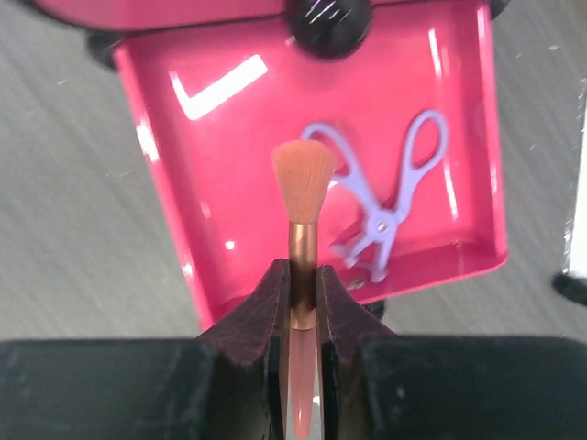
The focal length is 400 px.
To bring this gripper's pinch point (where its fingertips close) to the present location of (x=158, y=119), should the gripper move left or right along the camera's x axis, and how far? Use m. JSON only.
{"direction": "left", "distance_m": 0.070}

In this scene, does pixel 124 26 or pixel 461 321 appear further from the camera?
pixel 461 321

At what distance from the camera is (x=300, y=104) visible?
0.215 m

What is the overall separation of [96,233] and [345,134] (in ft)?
0.611

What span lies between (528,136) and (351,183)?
172 mm

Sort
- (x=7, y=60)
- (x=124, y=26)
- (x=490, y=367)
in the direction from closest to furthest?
(x=490, y=367), (x=124, y=26), (x=7, y=60)

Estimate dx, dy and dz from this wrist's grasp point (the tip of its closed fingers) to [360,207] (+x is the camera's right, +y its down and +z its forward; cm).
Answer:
(3.5, -2.7, 8.0)

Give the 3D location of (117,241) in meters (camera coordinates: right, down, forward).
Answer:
(-0.123, 0.015, 0.284)

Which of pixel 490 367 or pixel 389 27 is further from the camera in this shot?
pixel 389 27

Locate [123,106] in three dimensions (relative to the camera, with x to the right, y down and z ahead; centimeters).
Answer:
(-11.6, -7.8, 27.8)

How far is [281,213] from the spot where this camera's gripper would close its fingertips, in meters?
0.085

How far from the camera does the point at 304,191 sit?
0.444ft

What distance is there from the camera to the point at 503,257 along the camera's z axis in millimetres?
213

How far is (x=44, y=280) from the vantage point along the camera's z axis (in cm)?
28.3

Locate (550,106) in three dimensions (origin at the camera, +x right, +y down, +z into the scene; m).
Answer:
(0.197, -0.087, 0.293)

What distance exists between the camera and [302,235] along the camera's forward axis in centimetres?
13.7

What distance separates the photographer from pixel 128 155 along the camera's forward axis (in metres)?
0.280

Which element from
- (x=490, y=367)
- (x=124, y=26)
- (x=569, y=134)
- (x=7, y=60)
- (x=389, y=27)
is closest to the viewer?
(x=490, y=367)

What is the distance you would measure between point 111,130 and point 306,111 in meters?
0.146

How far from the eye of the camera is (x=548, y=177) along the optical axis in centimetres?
29.6

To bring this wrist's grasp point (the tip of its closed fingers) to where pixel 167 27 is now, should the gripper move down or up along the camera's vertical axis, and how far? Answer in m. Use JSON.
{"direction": "up", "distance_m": 0.096}

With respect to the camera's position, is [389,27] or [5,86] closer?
[389,27]

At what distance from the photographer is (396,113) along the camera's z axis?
0.220 metres

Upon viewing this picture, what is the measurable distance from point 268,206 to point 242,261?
0.038 m

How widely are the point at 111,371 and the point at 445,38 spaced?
0.230 m

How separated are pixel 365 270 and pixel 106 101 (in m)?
0.208

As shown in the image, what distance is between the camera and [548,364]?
1.24 inches
